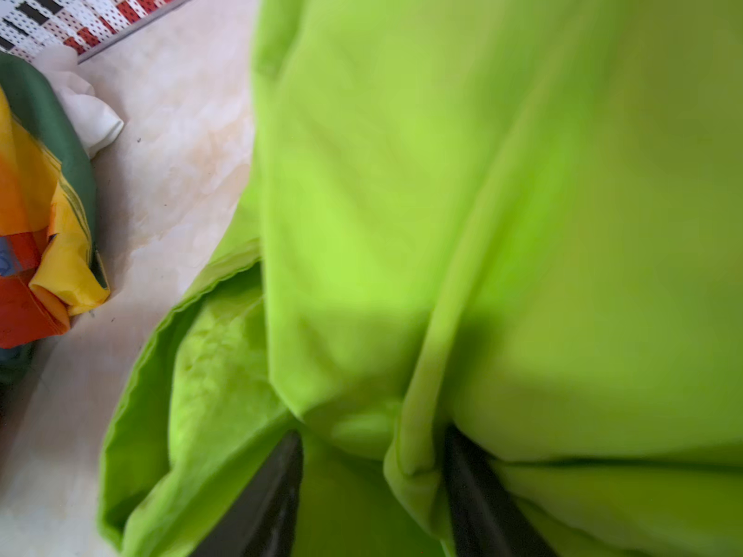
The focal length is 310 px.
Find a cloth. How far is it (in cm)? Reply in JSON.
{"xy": [13, 265], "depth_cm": 21.2}
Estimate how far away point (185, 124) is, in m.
0.260
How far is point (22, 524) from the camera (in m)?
0.238
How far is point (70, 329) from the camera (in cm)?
26.3
